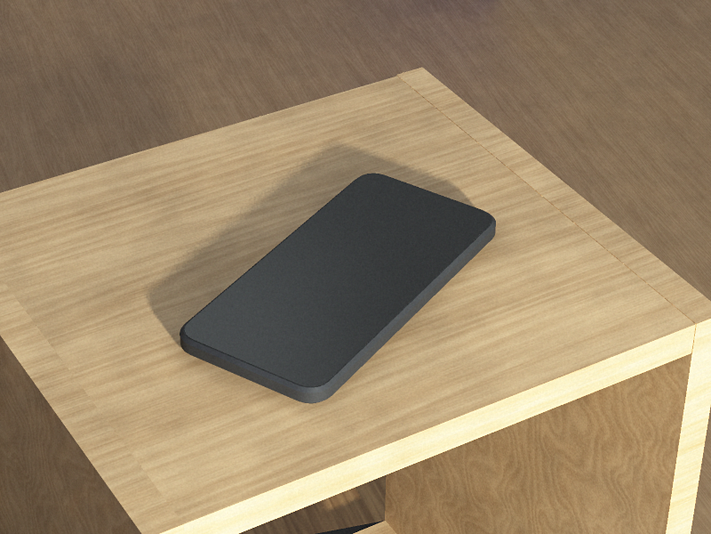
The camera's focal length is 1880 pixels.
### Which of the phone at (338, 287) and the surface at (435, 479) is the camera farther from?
surface at (435, 479)

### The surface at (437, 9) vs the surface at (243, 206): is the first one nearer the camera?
No.

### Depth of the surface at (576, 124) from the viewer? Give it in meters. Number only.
2.827

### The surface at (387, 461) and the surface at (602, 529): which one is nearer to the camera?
surface at (387, 461)

